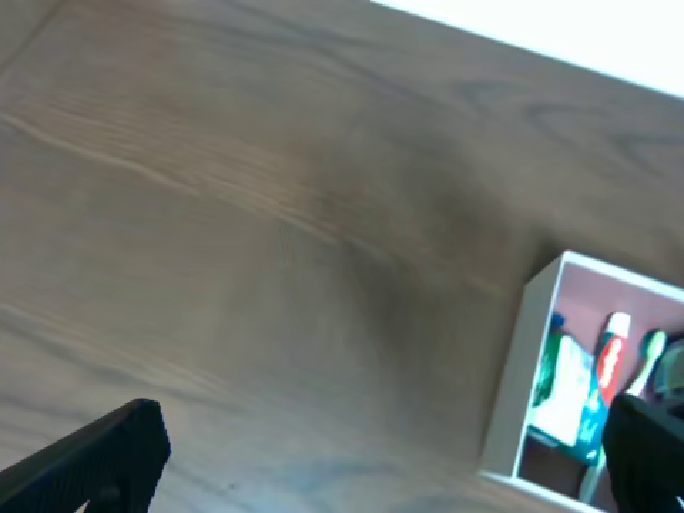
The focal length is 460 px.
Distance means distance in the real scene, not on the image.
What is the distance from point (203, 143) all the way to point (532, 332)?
39.8 centimetres

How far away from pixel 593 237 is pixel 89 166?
1.818ft

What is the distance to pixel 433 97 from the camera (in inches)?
21.90

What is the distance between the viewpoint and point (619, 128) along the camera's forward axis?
0.542 meters

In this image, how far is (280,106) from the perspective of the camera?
549mm

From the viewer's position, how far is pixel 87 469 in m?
0.074

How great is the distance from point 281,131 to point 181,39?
189 mm

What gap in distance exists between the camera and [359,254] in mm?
479

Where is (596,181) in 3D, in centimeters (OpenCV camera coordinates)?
(29.4, -8.7, 51.4)

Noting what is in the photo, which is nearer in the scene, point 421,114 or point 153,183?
point 153,183

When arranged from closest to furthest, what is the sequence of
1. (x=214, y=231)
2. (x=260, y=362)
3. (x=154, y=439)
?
(x=154, y=439), (x=260, y=362), (x=214, y=231)

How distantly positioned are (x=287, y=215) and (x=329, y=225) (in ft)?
0.153

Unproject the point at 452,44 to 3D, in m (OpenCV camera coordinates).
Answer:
(0.143, -0.274, 0.589)

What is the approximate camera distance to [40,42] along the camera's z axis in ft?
1.907

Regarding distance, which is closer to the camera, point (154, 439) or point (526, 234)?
point (154, 439)

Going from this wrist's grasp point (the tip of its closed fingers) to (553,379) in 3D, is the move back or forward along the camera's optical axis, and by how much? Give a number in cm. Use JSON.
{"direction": "forward", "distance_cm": 29.2}

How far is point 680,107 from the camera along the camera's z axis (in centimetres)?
55.6

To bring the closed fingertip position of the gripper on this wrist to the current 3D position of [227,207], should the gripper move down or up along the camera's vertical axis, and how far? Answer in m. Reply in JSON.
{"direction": "up", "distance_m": 0.086}

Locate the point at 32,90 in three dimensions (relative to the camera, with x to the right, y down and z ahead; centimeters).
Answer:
(-35.6, -19.2, 55.4)

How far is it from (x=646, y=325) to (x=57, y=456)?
50.4 cm

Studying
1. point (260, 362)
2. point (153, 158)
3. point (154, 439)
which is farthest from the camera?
point (153, 158)

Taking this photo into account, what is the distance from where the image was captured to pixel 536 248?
48.3 cm

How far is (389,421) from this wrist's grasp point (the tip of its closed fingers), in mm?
346

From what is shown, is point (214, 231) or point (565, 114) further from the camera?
point (565, 114)

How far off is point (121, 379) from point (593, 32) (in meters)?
0.644

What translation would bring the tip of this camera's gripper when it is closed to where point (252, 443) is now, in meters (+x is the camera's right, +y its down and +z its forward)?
(-0.083, 0.131, 0.317)

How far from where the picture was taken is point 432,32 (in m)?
0.597
